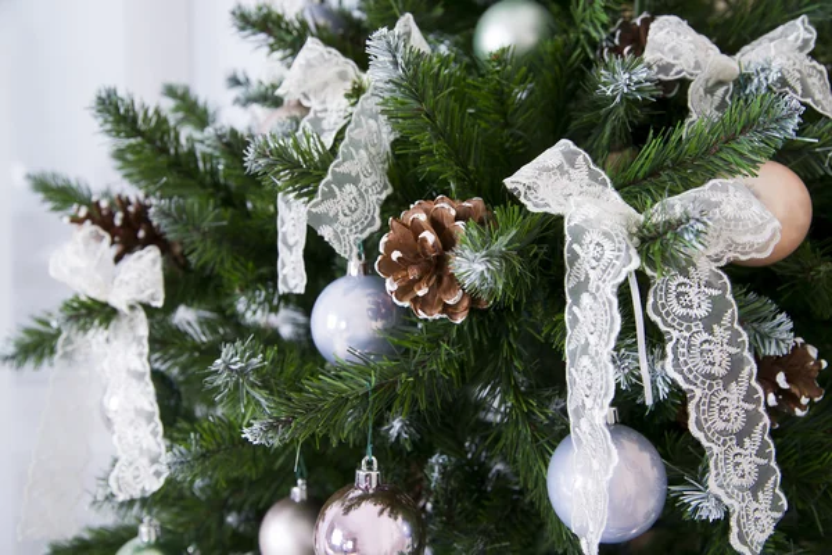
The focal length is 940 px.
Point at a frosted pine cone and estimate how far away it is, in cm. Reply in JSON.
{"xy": [429, 257], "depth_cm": 46.1}
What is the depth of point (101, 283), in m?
0.59
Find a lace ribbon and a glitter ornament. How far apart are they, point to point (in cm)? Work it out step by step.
Lace ribbon: at (115, 378), depth: about 58.3 cm
Glitter ornament: at (621, 489), depth: about 45.8 cm
Offset across the image: about 28.9 cm
Depth offset = 58.3 - 45.8 = 12.5 cm
Distance = sqrt(offset across the image^2 + depth offset^2) = sqrt(28.9^2 + 12.5^2) = 31.5 cm
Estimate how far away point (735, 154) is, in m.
0.44
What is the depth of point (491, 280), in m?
0.42
